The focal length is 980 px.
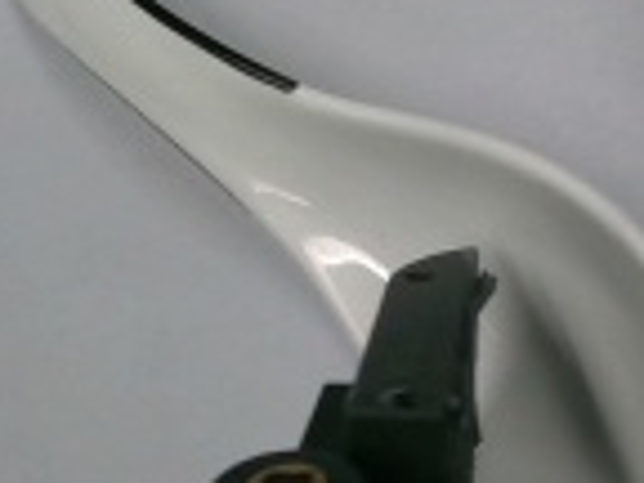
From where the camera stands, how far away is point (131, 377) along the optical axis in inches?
4.89

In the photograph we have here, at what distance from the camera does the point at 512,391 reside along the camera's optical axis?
0.300ft

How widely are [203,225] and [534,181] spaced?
0.172 ft

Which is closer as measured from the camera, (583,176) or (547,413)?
(547,413)

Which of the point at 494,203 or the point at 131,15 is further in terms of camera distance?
the point at 131,15

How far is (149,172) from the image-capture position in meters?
0.134

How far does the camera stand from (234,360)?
0.121 m

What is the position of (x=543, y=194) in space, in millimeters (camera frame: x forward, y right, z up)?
(89, 21, 4)

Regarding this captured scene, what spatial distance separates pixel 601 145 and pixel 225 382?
54 millimetres

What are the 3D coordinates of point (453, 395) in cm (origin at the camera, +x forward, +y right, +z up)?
(7.0, 1.0, -1.1)

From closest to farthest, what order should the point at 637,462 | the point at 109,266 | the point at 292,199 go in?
the point at 637,462 < the point at 292,199 < the point at 109,266

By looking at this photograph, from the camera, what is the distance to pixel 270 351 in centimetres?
11.9

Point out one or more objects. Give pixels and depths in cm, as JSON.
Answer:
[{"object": "white ceramic spoon", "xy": [565, 315], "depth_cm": 8.9}]

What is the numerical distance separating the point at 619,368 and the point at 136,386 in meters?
0.063

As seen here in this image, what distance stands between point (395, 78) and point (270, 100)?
31mm

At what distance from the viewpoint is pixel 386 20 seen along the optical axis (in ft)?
0.434

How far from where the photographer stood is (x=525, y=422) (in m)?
0.090

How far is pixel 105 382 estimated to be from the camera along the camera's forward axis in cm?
12.5
